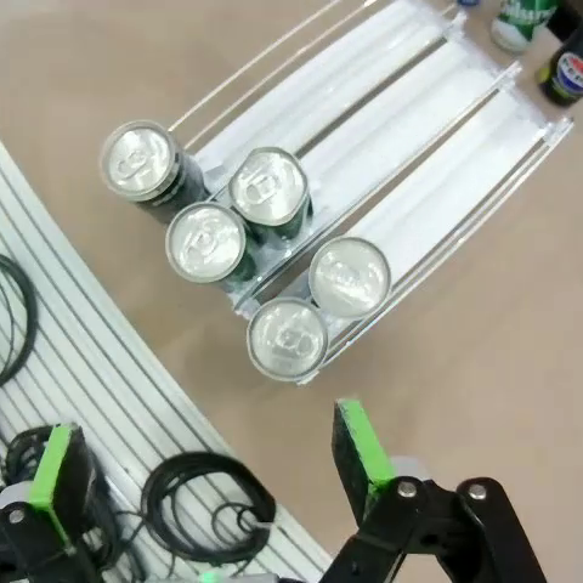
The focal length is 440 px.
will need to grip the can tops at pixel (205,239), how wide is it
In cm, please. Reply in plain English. Just about 5.4 cm.
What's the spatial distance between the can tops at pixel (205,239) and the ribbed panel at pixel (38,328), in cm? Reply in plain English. The distance is about 43.5 cm.
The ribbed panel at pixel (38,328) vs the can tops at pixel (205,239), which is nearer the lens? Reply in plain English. The can tops, by the look of it.
